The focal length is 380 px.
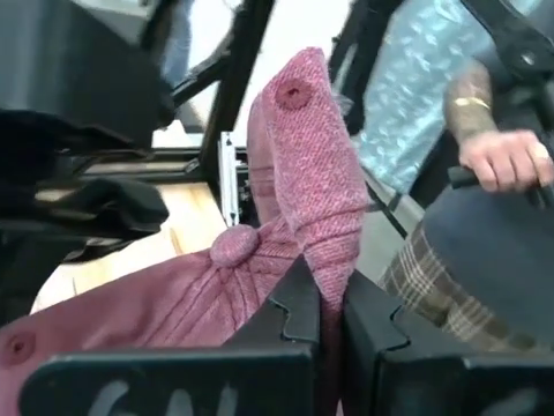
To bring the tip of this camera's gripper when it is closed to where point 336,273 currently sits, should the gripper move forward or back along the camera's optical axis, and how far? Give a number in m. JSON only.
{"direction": "back", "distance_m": 0.023}

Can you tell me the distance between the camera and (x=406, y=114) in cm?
237.9

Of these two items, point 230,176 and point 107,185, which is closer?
point 107,185

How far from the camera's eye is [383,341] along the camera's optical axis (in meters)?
0.060

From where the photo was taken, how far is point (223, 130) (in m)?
0.615

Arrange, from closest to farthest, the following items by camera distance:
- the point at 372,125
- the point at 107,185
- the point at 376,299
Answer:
the point at 376,299, the point at 107,185, the point at 372,125

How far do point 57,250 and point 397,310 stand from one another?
0.135 m

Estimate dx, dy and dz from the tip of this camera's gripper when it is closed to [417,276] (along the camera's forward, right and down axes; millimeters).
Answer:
(717, 301, 135)

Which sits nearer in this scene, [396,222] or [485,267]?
[485,267]

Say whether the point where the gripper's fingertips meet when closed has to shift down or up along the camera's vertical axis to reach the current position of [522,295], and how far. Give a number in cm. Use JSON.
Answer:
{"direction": "down", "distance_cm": 13.8}

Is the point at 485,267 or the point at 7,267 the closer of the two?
the point at 7,267

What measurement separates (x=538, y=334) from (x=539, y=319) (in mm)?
34

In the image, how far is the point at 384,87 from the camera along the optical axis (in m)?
2.533

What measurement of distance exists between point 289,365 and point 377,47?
60.8 centimetres

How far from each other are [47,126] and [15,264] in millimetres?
53

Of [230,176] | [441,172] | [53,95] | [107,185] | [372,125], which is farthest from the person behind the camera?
[372,125]

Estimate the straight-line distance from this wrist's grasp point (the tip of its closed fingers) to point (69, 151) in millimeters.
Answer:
108

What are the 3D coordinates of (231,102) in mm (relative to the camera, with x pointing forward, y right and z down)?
(581, -69, -162)

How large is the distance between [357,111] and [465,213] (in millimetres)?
285

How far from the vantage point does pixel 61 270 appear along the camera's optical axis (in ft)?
1.554

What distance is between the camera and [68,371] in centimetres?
3.5

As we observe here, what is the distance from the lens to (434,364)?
0.134 feet

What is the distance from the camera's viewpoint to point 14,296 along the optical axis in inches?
5.40

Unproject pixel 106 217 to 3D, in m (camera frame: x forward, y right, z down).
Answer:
(0.190, -0.084, 0.005)

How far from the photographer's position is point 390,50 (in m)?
2.455

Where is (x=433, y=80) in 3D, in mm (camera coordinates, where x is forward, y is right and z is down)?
(2190, 937, -764)

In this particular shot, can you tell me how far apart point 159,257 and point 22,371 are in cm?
42.9
